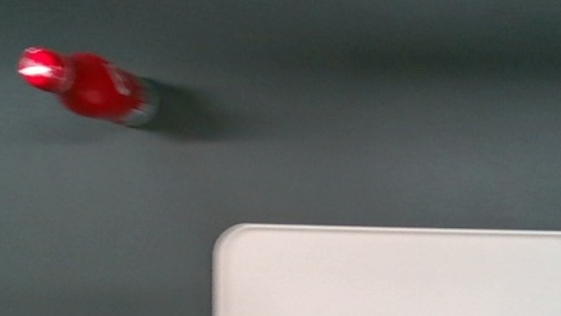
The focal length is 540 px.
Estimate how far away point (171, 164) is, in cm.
54.4
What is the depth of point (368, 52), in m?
0.523
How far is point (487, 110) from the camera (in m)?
0.519
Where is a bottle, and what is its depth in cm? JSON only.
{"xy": [96, 89], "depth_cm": 43.1}
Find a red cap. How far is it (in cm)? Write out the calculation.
Position in the image: (41, 66)
Edges: (21, 57), (65, 79)
Apparent size = √((65 - 21)² + (79 - 57)²) = 49 px
Physical size ≈ 3.4 cm
Depth = focal length × physical size / apparent size = 540 × 3.4 / 49 = 37.5 cm
